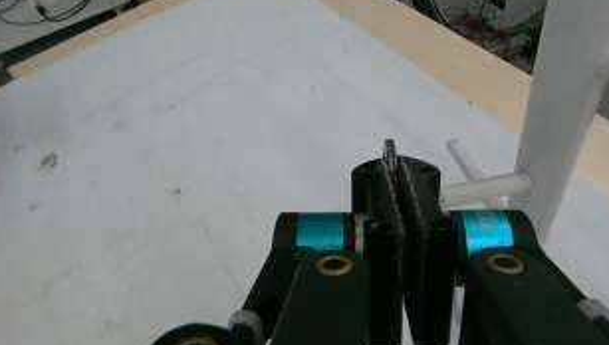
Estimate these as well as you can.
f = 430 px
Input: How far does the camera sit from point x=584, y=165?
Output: Close to 31.8 centimetres.
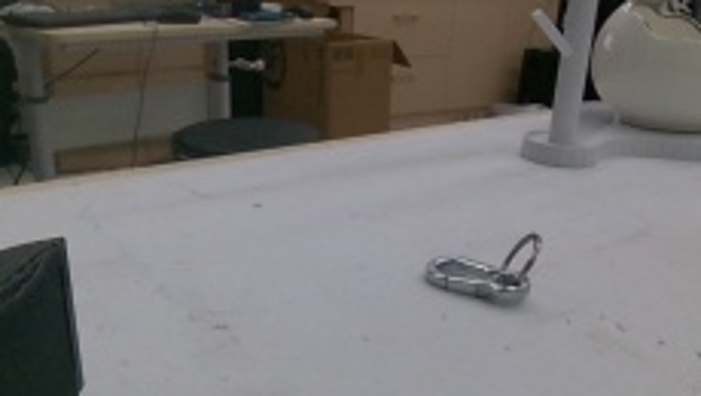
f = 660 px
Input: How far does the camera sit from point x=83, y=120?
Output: Close to 187.1 centimetres.
